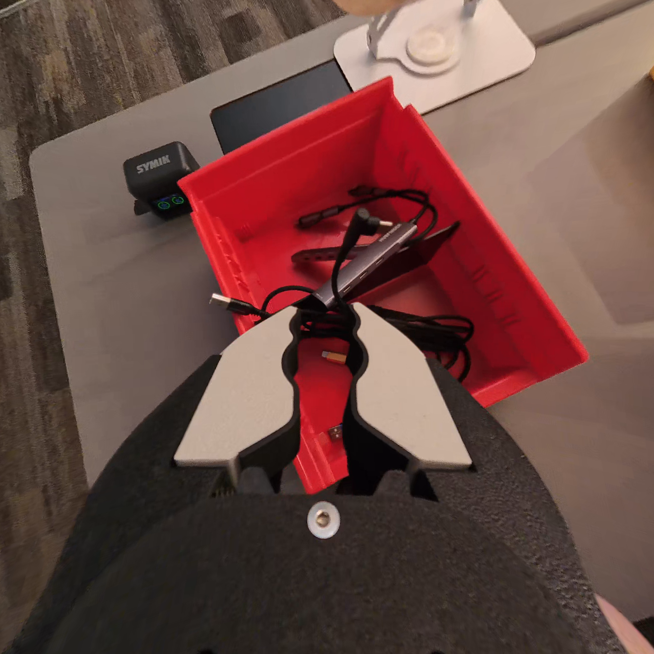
Query: What is the direct line distance between point <39, 362> and point <202, 360>? Give it in cm.
Result: Approximately 136 centimetres.
Query: Say how far point <403, 168> is from point <384, 110>. Give it in cm.
Result: Approximately 5 centimetres.
Query: what depth is point <577, 342> at
Give it in cm.
Result: Approximately 19 centimetres.
